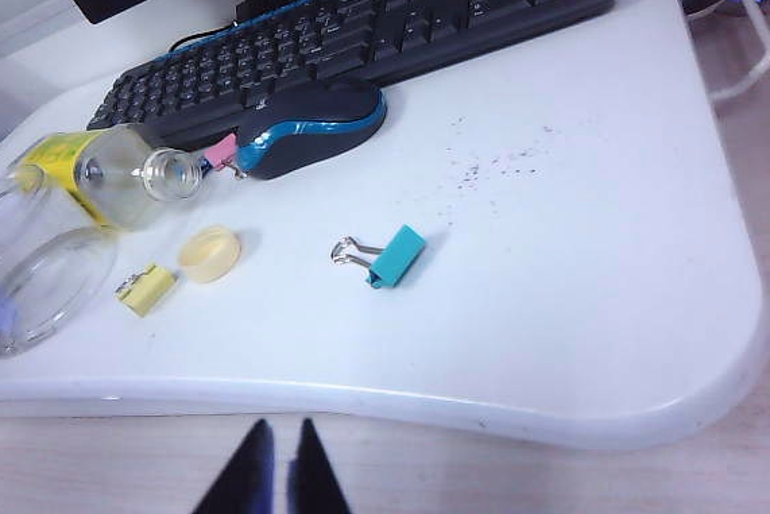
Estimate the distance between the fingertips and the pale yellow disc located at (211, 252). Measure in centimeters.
About 23.0 cm.
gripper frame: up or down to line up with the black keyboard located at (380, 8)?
Down.
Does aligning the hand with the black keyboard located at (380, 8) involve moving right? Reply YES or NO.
YES.
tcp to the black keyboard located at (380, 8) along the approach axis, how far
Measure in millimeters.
About 368 mm.
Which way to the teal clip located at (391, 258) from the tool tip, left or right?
Right.
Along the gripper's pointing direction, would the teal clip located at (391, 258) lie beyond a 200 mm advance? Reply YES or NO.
NO.
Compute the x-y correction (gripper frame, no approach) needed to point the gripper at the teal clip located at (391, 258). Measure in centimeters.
2.4 cm right, 7.1 cm down.
